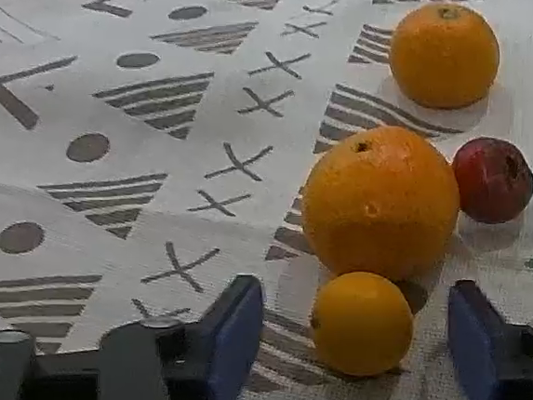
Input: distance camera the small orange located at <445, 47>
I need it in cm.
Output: ~23.1 centimetres
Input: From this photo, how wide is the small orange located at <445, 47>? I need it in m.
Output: ~0.038 metres
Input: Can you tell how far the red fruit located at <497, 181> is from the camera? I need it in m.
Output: ~0.189 metres
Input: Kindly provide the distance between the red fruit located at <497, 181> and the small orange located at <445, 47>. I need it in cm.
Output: ~6.0 centimetres
